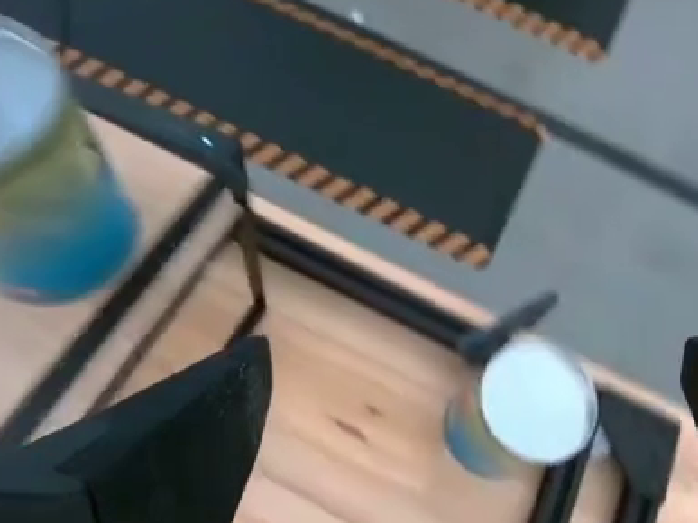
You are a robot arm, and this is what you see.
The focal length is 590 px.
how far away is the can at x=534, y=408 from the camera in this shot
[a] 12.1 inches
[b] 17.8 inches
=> a
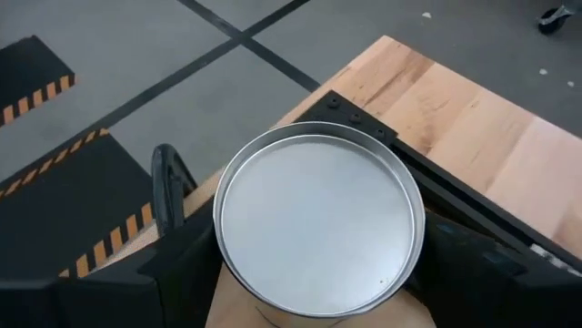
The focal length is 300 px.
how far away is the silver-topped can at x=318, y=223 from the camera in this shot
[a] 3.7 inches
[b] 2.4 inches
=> a
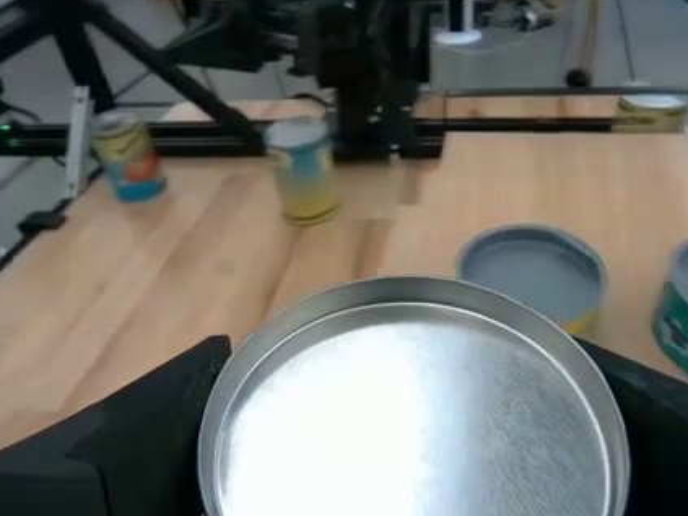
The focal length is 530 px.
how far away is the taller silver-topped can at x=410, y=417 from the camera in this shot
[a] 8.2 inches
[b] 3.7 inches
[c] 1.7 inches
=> b
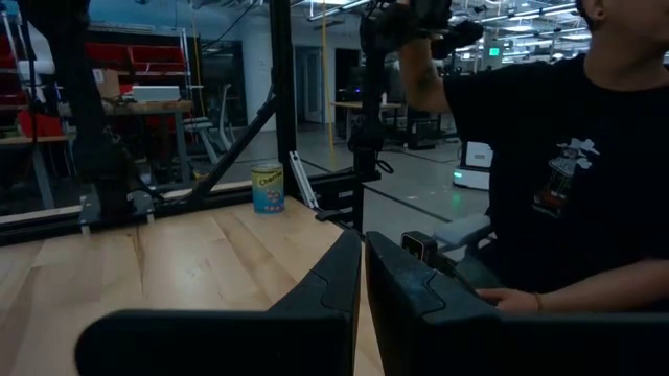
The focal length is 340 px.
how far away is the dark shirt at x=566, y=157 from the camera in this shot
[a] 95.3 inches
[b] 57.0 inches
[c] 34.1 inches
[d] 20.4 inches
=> d
